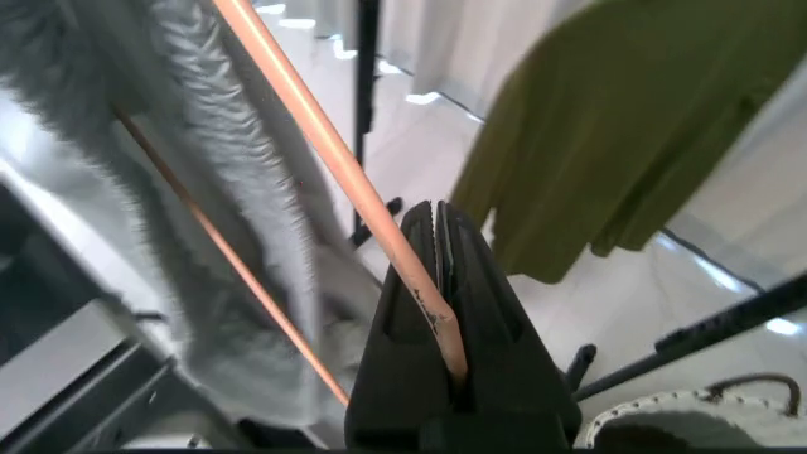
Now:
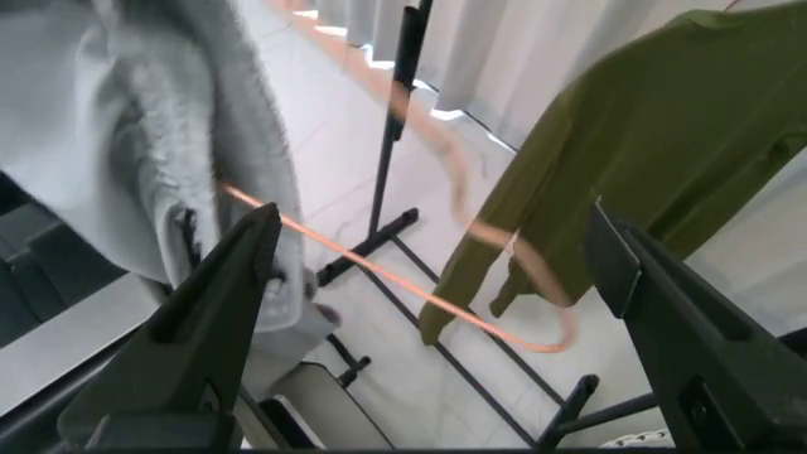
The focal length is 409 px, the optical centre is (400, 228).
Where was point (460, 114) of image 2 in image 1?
[436, 96]
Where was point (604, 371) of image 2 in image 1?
[600, 339]
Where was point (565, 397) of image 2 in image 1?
[565, 370]
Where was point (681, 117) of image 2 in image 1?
[641, 84]
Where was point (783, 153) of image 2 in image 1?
[749, 108]
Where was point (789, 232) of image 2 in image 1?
[772, 182]
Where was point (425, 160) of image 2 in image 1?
[405, 147]
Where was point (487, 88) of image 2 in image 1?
[460, 67]
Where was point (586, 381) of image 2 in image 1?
[584, 351]
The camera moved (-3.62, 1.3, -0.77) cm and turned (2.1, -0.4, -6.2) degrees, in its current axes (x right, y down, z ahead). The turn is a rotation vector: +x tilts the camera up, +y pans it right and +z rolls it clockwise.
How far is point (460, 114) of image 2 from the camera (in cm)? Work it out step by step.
Same point in image 1: (436, 96)
Lens distortion: small
With the camera's turn undone = (436, 96) rotated by (-2.1, 0.4, 6.2) degrees = (452, 117)
Parallax in x = 452 - 460 = -8 px, too small to triangulate
Depth ≈ 169.8 cm
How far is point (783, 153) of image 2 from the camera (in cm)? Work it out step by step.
Same point in image 1: (749, 108)
Lens distortion: too large to triangulate
Depth ≈ 55.5 cm
